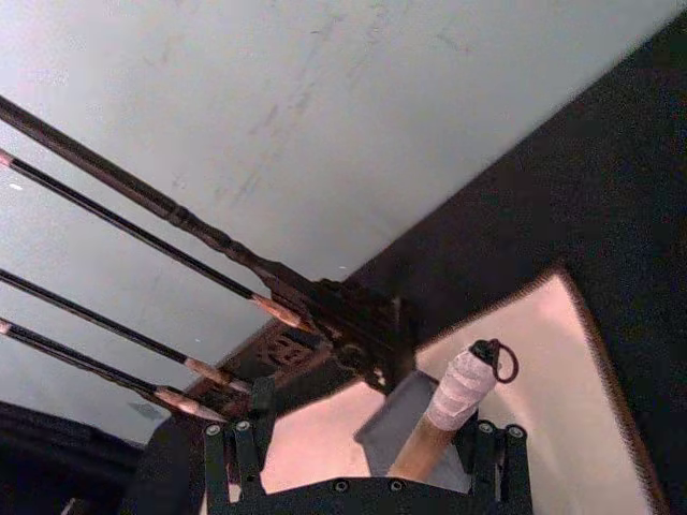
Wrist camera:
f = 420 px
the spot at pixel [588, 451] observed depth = 20 cm.
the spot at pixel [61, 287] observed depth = 60 cm.
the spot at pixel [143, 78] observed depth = 37 cm.
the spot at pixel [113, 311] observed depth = 63 cm.
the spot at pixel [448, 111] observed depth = 36 cm.
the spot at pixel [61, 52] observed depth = 36 cm.
